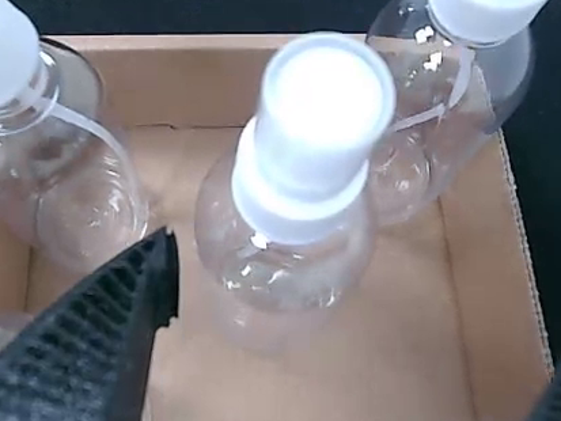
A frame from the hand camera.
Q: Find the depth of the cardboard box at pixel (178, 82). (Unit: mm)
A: 200
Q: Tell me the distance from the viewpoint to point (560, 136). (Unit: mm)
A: 238
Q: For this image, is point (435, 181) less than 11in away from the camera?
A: Yes
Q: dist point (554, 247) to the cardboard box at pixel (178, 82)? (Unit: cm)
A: 14.3
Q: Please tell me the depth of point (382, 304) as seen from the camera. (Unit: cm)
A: 21.5
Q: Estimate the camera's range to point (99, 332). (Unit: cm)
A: 9.7
